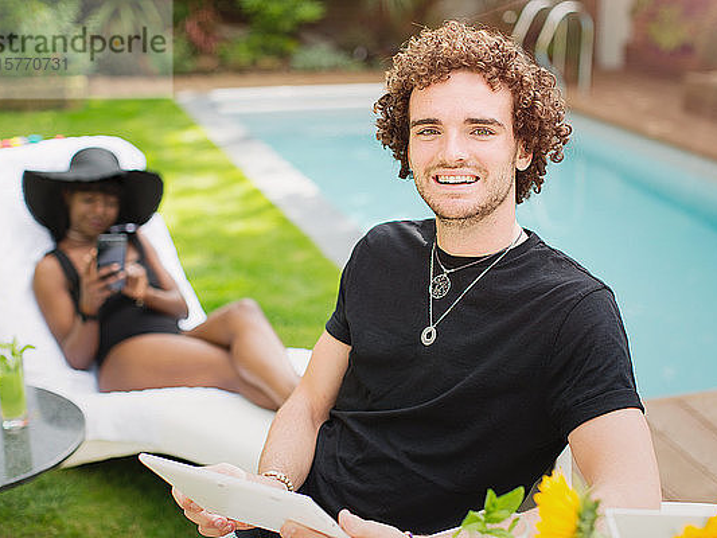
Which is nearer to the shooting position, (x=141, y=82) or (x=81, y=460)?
(x=81, y=460)

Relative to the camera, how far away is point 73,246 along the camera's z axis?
2.92 m

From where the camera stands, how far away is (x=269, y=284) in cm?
439

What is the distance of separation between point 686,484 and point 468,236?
3.85ft

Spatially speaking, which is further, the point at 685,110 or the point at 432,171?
the point at 685,110

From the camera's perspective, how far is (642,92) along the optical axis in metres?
8.93

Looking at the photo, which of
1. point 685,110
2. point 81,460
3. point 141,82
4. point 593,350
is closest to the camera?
point 593,350

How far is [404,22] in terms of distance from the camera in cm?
1081

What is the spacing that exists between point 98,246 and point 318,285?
1618mm

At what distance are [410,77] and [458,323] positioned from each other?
48cm

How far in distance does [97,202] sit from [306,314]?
131 cm

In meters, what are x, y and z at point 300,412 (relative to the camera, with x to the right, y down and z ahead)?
(-0.12, 0.29, 1.83)

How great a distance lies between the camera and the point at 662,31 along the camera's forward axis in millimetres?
9547

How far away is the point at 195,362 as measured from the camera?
108 inches

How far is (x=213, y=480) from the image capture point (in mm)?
1376

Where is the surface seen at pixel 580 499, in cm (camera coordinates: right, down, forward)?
(21, 22, 85)

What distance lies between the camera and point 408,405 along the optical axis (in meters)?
1.67

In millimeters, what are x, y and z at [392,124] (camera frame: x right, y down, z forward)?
(71, -306, 1899)

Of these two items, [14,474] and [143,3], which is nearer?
[14,474]

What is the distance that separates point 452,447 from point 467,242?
1.25 feet

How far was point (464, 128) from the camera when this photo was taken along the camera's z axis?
64.5 inches

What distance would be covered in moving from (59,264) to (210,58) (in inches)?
300

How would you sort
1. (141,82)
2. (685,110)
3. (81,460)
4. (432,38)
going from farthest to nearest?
(141,82) > (685,110) > (81,460) > (432,38)
